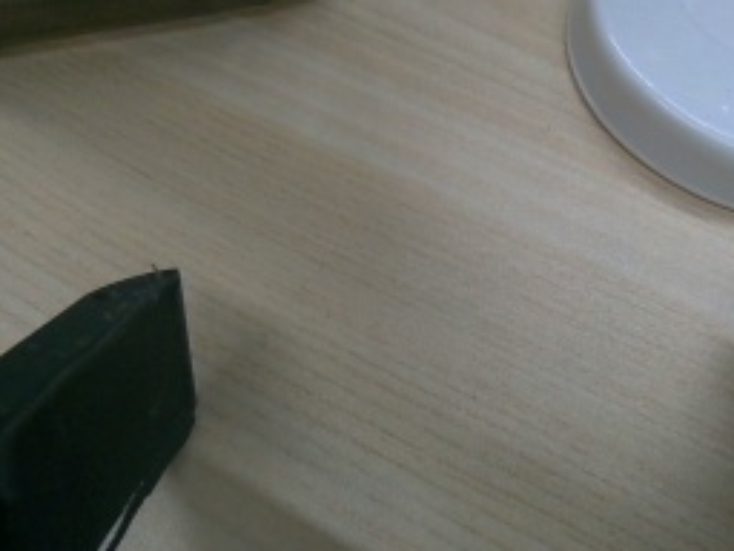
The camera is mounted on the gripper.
**Question:** distance camera the point at column 67, row 199
**Answer:** Roughly 12.1 cm

**Question:** Distance, the point at column 348, row 67 to the point at column 609, row 47?
**Answer:** Roughly 5.2 cm

**Question:** Looking from the camera, how much further away is the point at column 348, row 67 than the point at column 480, row 259?
**Answer:** Roughly 2.1 cm

**Question:** Give the depth of the point at column 342, row 156 relative to the camera.
**Answer:** Roughly 12.0 cm

**Question:** Please report the distance between the lens and the point at column 371, row 523.
**Answer:** Roughly 9.2 cm

**Question:** Say which is nearer to the lens: the point at column 609, row 47 or the point at column 116, row 469.
**Answer:** The point at column 116, row 469

